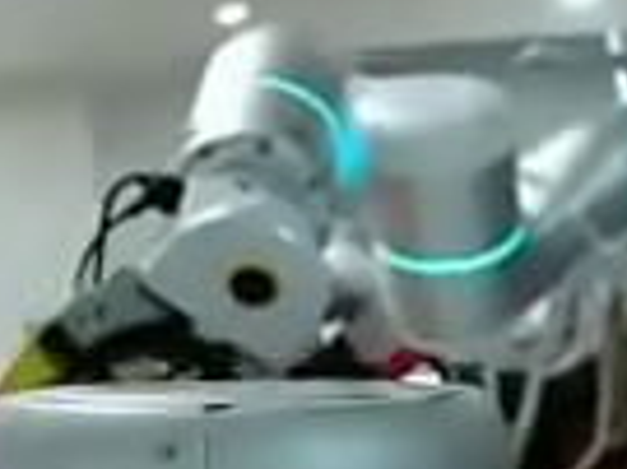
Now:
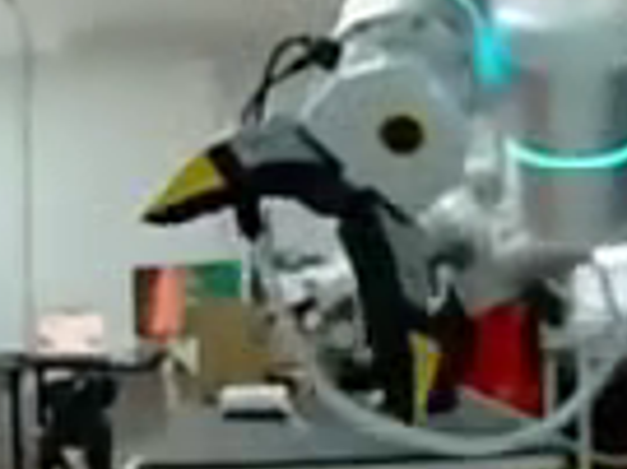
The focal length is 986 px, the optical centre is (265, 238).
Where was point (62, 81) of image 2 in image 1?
out of view
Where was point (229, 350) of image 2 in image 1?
hidden
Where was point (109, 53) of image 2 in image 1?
out of view
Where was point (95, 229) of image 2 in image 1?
out of view
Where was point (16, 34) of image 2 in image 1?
out of view
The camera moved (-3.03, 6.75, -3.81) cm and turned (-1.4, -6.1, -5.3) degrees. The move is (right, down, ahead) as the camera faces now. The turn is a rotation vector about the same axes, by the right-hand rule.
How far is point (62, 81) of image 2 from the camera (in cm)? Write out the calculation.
In image 1: out of view, so can't triangulate
Depth: about 481.5 cm
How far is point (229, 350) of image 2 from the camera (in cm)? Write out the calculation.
In image 1: hidden, so can't triangulate
Depth: about 238.4 cm
